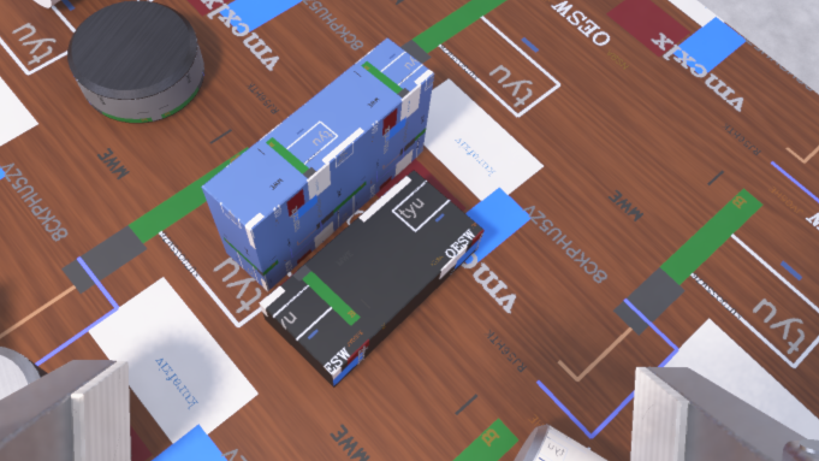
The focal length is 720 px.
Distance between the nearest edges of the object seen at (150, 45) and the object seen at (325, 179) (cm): 10.3
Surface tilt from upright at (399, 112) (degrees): 1
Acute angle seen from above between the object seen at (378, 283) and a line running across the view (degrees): 46
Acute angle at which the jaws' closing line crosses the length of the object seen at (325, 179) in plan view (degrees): 48
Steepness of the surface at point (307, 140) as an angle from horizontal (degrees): 0
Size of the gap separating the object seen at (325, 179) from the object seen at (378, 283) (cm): 1.2
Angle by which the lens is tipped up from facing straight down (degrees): 27
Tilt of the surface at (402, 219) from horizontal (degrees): 0
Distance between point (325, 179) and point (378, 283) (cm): 7.0
